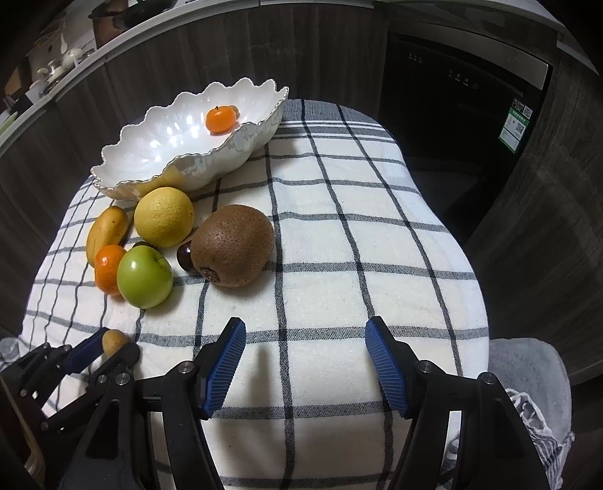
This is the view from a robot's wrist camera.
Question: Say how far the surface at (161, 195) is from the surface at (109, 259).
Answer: The surface at (109, 259) lies at a distance from the surface at (161, 195) of about 72 mm.

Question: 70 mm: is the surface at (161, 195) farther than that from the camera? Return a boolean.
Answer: true

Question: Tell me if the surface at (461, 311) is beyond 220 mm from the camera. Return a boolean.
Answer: false

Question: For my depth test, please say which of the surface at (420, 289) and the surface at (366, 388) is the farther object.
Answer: Between the surface at (366, 388) and the surface at (420, 289), the one that lies farther from the camera is the surface at (420, 289).

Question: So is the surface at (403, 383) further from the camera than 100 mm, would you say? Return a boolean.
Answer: false

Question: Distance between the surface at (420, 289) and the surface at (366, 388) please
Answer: Between the surface at (420, 289) and the surface at (366, 388), the distance is 85 mm.

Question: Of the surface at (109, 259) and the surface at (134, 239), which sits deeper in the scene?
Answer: Depth comparison of the surface at (109, 259) and the surface at (134, 239): the farther is the surface at (134, 239).

